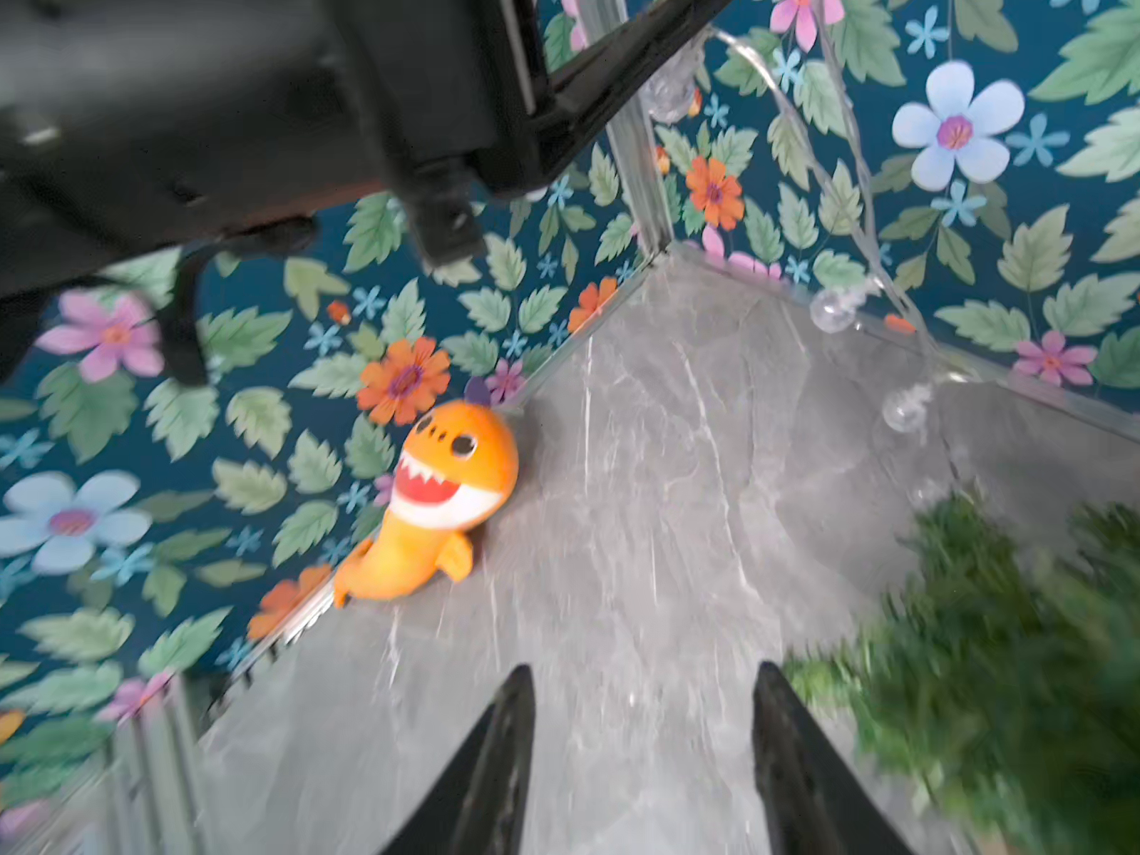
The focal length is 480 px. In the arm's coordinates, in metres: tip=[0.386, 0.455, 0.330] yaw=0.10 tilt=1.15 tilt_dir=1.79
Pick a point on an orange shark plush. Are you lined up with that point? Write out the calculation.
Orange shark plush: at (458, 458)
Spot straight below the gripper: (744, 787)
Gap right in the picture ≈ -0.217 m
Gap up in the picture ≈ 0.222 m
Picture right, in the arm's axes = (cos(yaw), sin(yaw)) = (cos(0.10), sin(0.10)) = (0.995, 0.100)
Picture up, in the arm's axes = (-sin(yaw), cos(yaw)) = (-0.100, 0.995)
Move = gap right × picture right + gap up × picture up = -0.217 × (0.995, 0.100) + 0.222 × (-0.100, 0.995) = (-0.238, 0.199) m
Target = tip + move = (0.386, 0.455) + (-0.238, 0.199) = (0.148, 0.654) m
Distance to move = √((-0.238)² + 0.199²) = 0.310 m
Lined up (within 0.02 m)? 0.310 ≥ 0.02, so no
